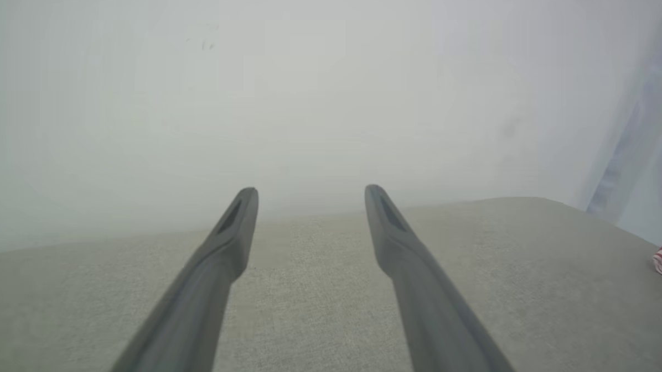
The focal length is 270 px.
The white wall located at (303,95) and point (500,174): distance? [cm] Answer: 59.9
Point (227,166) and point (388,67): distance? [cm] Answer: 37.2
Point (523,39) and point (200,212): distance? [cm] Answer: 81.0
Point (505,310) and point (320,309): distance? [cm] Answer: 18.5
Please tell me the depth of point (320,309) as seen from the camera. [cm] Answer: 26.3
Would point (227,166) be farther from the viewpoint than point (523,39)? True or false? Answer: False
Out of point (200,212) and point (505,310), which one is the farther away? Answer: point (200,212)
I want to know how far the white wall located at (303,95) is from the camera. [cm] Answer: 50.9
